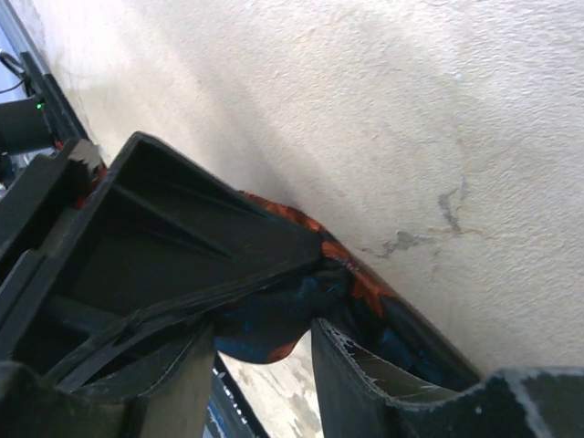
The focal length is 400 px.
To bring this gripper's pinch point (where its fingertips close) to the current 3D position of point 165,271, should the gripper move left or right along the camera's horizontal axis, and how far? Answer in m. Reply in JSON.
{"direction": "left", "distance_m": 0.029}

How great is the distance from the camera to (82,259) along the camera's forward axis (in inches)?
4.43

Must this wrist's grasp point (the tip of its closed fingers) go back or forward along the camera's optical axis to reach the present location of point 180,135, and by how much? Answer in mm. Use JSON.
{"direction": "forward", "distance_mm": 89}

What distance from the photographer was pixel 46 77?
460 mm

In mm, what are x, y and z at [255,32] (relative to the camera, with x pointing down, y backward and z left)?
(-71, -150, 14)

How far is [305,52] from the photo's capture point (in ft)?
0.443

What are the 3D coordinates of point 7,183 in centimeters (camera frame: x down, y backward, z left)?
(-4.2, -45.1, 34.1)

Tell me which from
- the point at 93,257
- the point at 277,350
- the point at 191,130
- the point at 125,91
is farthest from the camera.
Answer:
the point at 125,91

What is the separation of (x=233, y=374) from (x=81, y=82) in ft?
0.979

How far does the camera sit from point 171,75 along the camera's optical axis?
0.215 meters

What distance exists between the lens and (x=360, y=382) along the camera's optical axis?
82 mm

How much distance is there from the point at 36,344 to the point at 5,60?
1.792 feet

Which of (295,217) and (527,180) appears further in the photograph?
(295,217)

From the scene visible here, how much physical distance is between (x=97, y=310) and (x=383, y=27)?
11.0cm

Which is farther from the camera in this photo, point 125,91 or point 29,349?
point 125,91

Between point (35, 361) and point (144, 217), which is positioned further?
point (144, 217)

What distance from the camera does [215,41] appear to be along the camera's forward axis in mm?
172

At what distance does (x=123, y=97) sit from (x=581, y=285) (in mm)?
291

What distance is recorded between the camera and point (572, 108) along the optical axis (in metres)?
0.084

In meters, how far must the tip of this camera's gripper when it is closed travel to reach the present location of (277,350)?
0.020

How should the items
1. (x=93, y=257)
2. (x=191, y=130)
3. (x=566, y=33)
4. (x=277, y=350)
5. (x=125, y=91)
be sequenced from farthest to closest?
(x=125, y=91) > (x=191, y=130) > (x=277, y=350) > (x=93, y=257) > (x=566, y=33)

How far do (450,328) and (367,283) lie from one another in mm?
31

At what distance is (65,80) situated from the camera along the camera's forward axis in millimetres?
409

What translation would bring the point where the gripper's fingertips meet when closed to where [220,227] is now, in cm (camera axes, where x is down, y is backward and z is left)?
(-3.5, 0.3, 1.4)

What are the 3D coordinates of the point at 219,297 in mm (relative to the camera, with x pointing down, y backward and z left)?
(26, -127, 24)

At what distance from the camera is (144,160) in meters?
0.134

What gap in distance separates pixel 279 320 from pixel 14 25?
23.75 inches
